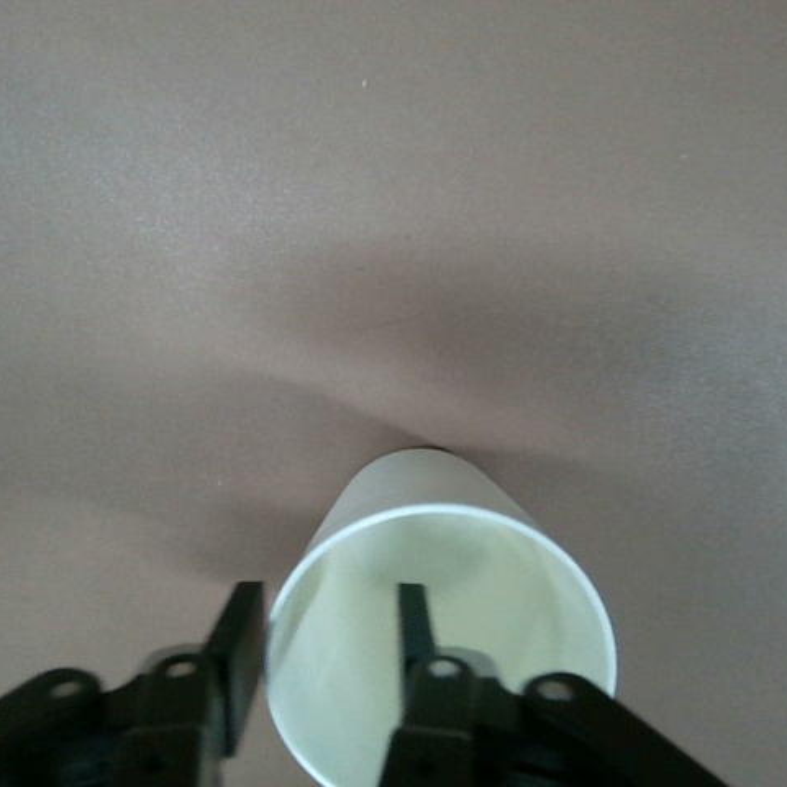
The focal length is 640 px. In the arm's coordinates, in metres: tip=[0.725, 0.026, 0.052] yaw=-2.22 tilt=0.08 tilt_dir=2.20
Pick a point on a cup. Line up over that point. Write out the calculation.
Cup: at (327, 700)
Going straight down, the gripper lands at: (336, 588)
Error right in the image ≈ 0.000 m
Error up in the image ≈ -0.011 m
Image right, in the arm's axes = (cos(yaw), sin(yaw)) = (cos(-2.22), sin(-2.22)) = (-0.605, -0.797)
Image up, in the arm's axes = (-sin(yaw), cos(yaw)) = (0.797, -0.605)
Move = error right * image right + error up * image up = 0.000 * (-0.605, -0.797) + (-0.011) * (0.797, -0.605) = (-0.009, 0.007) m
Goal = tip + move = (0.725, 0.026) + (-0.009, 0.007) = (0.716, 0.033) m
Length of the move = sqrt((-0.009)^2 + 0.007^2) = 0.011 m
Already lined up (within 0.02 m)? 0.011 < 0.02, so yes
